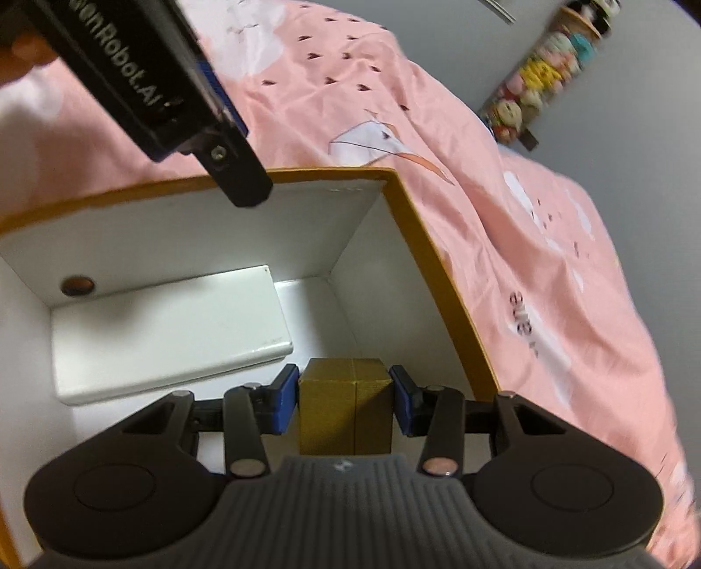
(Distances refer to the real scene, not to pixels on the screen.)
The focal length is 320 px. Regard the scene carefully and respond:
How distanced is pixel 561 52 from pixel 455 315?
1.881 m

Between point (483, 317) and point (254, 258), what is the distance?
0.682 ft

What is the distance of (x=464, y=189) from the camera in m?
0.349

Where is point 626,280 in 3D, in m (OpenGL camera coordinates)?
(1.424, 0.076, -1.207)

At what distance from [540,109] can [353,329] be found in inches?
74.87

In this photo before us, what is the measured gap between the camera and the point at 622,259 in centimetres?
123.1

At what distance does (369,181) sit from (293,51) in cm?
27.0

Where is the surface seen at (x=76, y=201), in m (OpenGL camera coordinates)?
(-0.113, 0.039, -0.099)

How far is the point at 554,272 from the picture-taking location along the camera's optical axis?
34.7cm

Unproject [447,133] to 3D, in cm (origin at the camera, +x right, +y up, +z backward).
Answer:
(12.5, 20.0, -35.7)

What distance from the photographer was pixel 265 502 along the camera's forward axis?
4.5 cm

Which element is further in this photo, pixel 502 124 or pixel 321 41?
pixel 502 124

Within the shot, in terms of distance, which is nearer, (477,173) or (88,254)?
(88,254)

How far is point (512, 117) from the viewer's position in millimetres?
1454

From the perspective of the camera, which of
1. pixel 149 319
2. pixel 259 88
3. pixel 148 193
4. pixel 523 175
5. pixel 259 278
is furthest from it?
pixel 523 175

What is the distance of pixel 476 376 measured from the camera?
0.142m

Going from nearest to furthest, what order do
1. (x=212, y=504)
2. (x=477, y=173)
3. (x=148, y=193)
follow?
(x=212, y=504) → (x=148, y=193) → (x=477, y=173)

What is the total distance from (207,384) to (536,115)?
2010 millimetres

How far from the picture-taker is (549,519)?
36 mm

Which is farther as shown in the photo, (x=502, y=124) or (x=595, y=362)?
(x=502, y=124)

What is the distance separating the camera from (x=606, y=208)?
4.159ft

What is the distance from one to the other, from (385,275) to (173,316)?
130 mm

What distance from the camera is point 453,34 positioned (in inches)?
43.57
